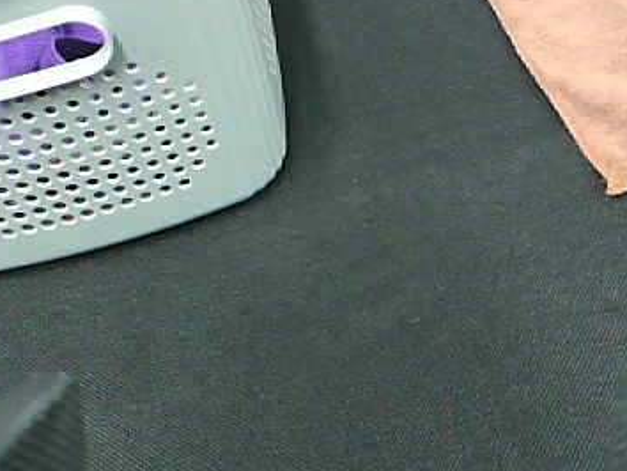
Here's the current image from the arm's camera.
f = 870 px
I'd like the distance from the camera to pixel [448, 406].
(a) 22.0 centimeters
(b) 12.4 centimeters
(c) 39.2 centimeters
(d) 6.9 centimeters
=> c
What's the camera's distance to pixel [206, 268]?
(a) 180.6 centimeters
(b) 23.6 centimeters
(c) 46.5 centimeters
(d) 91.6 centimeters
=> c
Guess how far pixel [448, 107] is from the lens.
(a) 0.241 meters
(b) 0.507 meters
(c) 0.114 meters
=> b
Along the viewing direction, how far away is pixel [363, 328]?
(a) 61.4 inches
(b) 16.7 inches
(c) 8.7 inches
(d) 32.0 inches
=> b
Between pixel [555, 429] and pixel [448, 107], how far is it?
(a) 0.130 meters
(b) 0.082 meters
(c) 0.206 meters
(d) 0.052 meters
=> c
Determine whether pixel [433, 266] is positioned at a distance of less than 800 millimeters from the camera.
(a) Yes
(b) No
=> a
